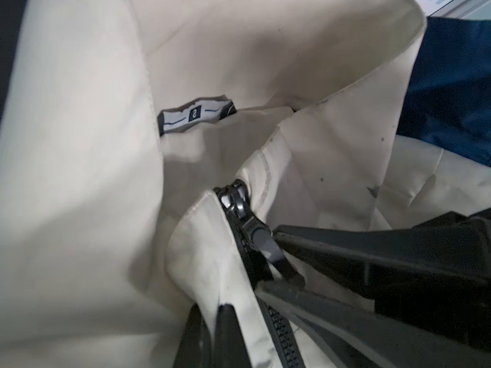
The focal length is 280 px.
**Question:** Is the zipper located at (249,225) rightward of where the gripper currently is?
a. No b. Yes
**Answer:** b

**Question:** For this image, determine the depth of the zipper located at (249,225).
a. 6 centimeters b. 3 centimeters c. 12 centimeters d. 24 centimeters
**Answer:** c

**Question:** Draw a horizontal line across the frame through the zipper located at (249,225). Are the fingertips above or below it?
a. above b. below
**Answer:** b

